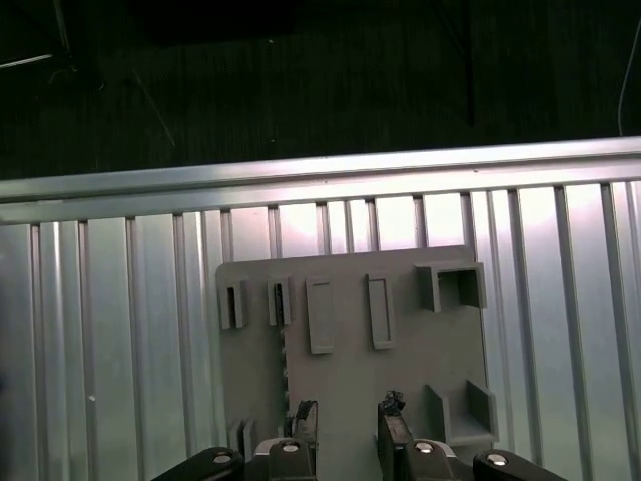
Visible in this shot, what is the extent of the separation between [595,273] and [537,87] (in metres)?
1.040

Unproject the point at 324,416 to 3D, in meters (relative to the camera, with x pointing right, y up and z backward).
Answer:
(0.004, -0.135, -0.313)

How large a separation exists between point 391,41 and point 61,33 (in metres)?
0.953

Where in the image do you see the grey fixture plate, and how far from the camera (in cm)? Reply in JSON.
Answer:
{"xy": [401, 371], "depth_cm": 31.4}

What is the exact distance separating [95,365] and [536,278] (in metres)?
0.367

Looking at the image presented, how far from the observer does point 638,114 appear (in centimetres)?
114.7

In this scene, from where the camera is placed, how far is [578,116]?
1143 mm

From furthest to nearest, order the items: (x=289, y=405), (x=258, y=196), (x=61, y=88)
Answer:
(x=61, y=88) → (x=258, y=196) → (x=289, y=405)

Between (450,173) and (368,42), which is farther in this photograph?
(368,42)

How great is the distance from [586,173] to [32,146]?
4.342 feet

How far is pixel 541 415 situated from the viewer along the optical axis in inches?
12.53

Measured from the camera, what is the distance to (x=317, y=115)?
1.126 meters

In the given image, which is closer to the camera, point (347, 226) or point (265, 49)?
point (347, 226)

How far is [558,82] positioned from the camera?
115.2 cm

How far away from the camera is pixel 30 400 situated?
1.039ft

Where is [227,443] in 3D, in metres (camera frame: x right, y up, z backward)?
(-0.070, -0.152, -0.303)

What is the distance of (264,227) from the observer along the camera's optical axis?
0.326m

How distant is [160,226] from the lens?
1.066 feet
